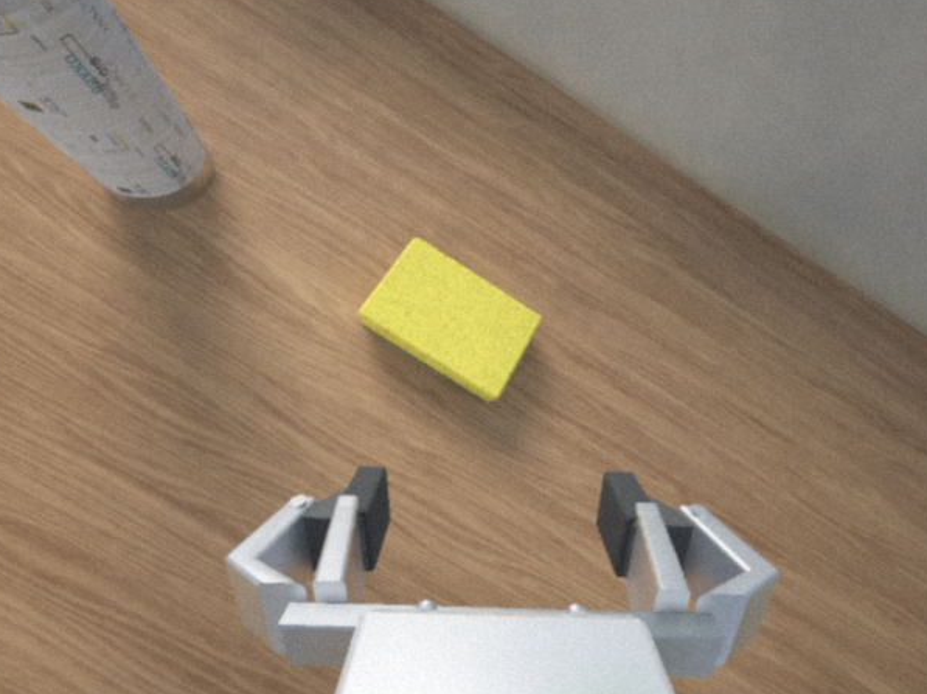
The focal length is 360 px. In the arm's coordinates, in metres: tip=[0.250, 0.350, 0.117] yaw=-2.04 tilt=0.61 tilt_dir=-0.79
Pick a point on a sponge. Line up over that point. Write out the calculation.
Sponge: at (451, 320)
Where the gripper would land if lowered vertically: (451, 468)
Offset right in the image ≈ -0.007 m
Offset up in the image ≈ 0.098 m
Image right, in the arm's axes = (cos(yaw), sin(yaw)) = (cos(-2.04), sin(-2.04)) = (-0.452, -0.892)
Image up, in the arm's axes = (-sin(yaw), cos(yaw)) = (0.892, -0.452)
Move = offset right · image right + offset up · image up = -0.007 · (-0.452, -0.892) + 0.098 · (0.892, -0.452) = (0.091, -0.038) m
Target = tip + move = (0.250, 0.350) + (0.091, -0.038) = (0.341, 0.312) m
Length of the move = √(0.091² + (-0.038)²) = 0.099 m
Lined up before the move (within 0.02 m)? 0.099 ≥ 0.02, so no
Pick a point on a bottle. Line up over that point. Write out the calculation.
Bottle: at (90, 89)
Where the gripper would land if lowered vertically: (451, 468)
Offset right in the image ≈ -0.189 m
Offset up in the image ≈ 0.179 m
Image right, in the arm's axes = (cos(yaw), sin(yaw)) = (cos(-2.04), sin(-2.04)) = (-0.452, -0.892)
Image up, in the arm's axes = (-sin(yaw), cos(yaw)) = (0.892, -0.452)
Move = offset right · image right + offset up · image up = -0.189 · (-0.452, -0.892) + 0.179 · (0.892, -0.452) = (0.245, 0.088) m
Target = tip + move = (0.250, 0.350) + (0.245, 0.088) = (0.495, 0.438) m
Length of the move = √(0.245² + 0.088²) = 0.260 m
Lined up before the move (within 0.02 m)? 0.260 ≥ 0.02, so no
